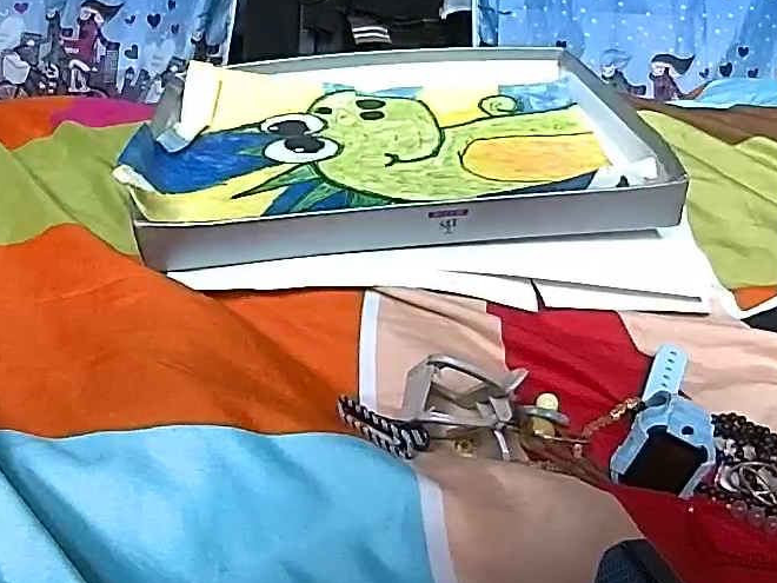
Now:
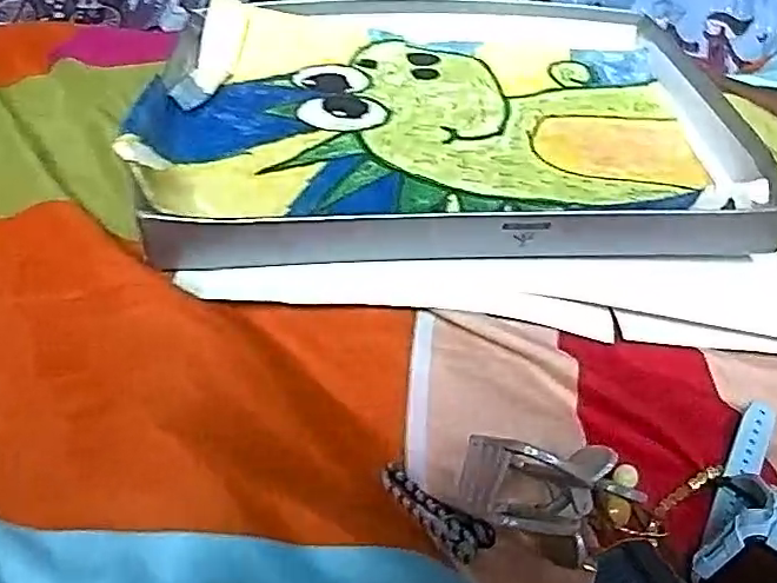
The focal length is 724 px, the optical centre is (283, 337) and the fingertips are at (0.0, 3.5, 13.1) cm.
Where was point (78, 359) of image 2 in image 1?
[89, 332]
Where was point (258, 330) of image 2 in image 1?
[236, 312]
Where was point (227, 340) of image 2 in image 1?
[212, 313]
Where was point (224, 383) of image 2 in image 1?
[209, 340]
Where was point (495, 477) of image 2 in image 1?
[424, 389]
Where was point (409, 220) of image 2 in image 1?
[350, 214]
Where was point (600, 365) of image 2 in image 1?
[524, 324]
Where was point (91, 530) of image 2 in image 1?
[101, 432]
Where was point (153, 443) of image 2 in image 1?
[151, 376]
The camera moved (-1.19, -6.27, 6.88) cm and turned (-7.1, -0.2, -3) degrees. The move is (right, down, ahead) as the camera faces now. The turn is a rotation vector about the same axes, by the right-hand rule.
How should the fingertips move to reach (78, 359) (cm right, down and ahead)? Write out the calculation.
Match in image 1: (89, 332)
Lens distortion: small
Corrected for the turn = (89, 332) rotated by (7.1, 0.2, 3) degrees = (93, 232)
Disparity in y = 232 - 359 = -127 px
Pixels from centre = 232 - 337 = -105 px
Depth = (focal length × move down - pixels from centre × move ahead) / disparity = (724 × (-6.27) - (-105) × 6.88) / (-127) = (-4539.48 - (-722.4)) / (-127) = -3817.08 / (-127) = 30.1 cm
Right of the camera ≈ -8.8 cm
Down from the camera ≈ 1.0 cm
Offset = (right, down, depth) - fingertips = (-8.8, 1.0, 30.1) - (0.0, 3.5, 13.1) = (-8.8, -2.5, 17.0) cm
Between the fingers? no
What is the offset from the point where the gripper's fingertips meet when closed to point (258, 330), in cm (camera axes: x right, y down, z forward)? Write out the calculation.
Match in image 1: (236, 312)
Lens distortion: small
Corrected for the turn = (236, 312) rotated by (7.1, 0.2, 3) degrees = (242, 219)
Disparity in y = 219 - 330 = -111 px
Pixels from centre = 219 - 337 = -118 px
Depth = (focal length × move down - pixels from centre × move ahead) / disparity = (724 × (-6.27) - (-118) × 6.88) / (-111) = (-4539.48 - (-811.84)) / (-111) = -3727.64 / (-111) = 33.6 cm
Right of the camera = (x - centre x) × depth / focal length = (258 - 283) × 33.6 / 724 = -1.2 cm
Down from the camera = (y - centre y) × depth / focal length = (330 - 337) × 33.6 / 724 = -0.3 cm
Offset = (right, down, depth) - fingertips = (-1.2, -0.3, 33.6) - (0.0, 3.5, 13.1) = (-1.2, -3.8, 20.5) cm
Between the fingers? no
